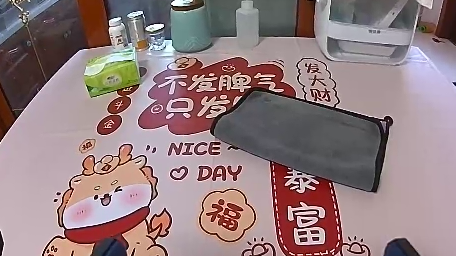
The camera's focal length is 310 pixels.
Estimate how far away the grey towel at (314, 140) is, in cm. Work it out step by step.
Physical size: about 30.8 cm
Opposite edges: (215, 118), (385, 156)
Apparent size = sqrt((385 - 215)^2 + (156 - 118)^2) = 174 px
Distance = focal length * physical size / apparent size = 310 * 30.8 / 174 = 54.9 cm
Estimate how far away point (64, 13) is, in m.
0.84
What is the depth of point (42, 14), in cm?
82.7
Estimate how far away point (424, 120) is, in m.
0.59
